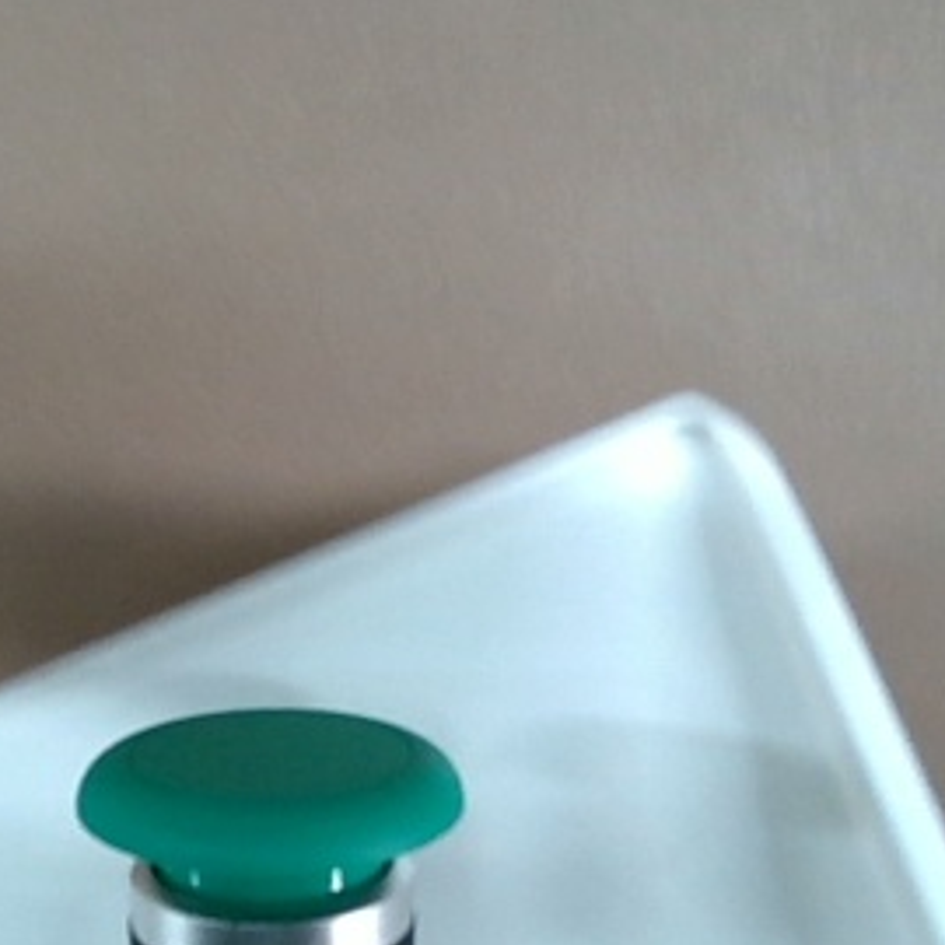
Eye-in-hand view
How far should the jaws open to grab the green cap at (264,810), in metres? 0.039 m
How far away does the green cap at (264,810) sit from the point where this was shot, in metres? 0.132 m
